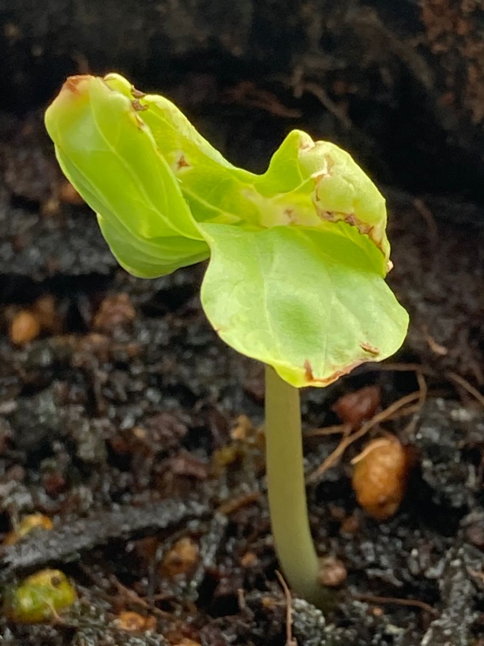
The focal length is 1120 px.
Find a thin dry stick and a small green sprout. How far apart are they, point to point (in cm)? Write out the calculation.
Thin dry stick: pixel (361, 433), depth: about 14.5 cm
Small green sprout: pixel (254, 255), depth: about 10.2 cm
Difference in the image plane: about 2.5 cm
Depth difference = 14.5 - 10.2 = 4.3 cm
Straight-line distance = sqrt(difference in the image plane^2 + depth difference^2) = sqrt(2.5^2 + 4.3^2) = 5.0 cm
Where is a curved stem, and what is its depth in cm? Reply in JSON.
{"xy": [288, 487], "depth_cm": 12.0}
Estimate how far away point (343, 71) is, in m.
0.157
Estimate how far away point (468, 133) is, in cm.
15.3
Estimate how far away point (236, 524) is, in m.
0.138
